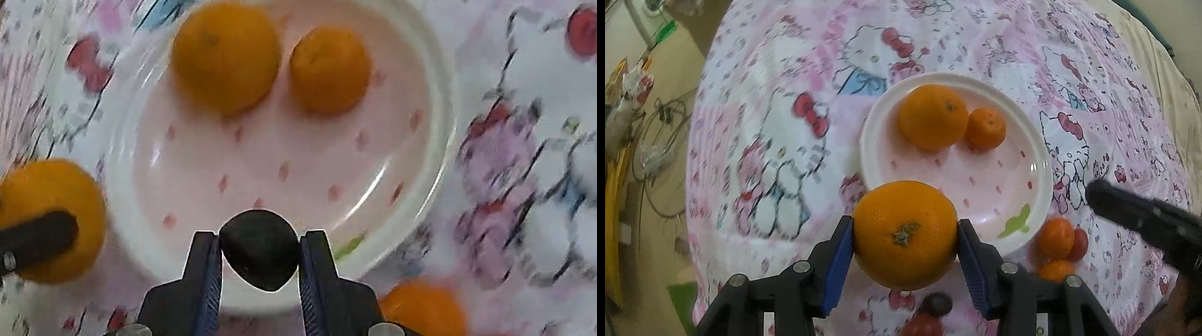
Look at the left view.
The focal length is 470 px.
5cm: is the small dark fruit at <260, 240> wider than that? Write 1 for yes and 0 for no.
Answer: 0
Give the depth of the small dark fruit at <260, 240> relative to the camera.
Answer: 4.6in.
